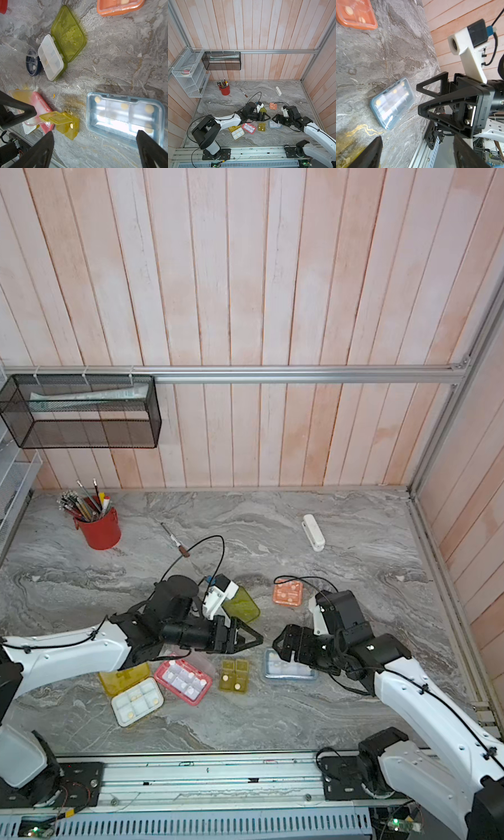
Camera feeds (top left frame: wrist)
Would the hand remain short of the small amber pillbox @ (69, 128) following a 10 centimetres forward move along its axis?
1. Yes
2. No
2. No
From the end effector's own viewpoint, up or down to point at the lime-green pillbox @ (69, 33)?
1. down
2. up
2. up
What is the lateral distance, with direction, from the gripper tips to the lime-green pillbox @ (69, 33)?
1. right: 6.3 centimetres
2. left: 6.3 centimetres
2. left: 6.3 centimetres
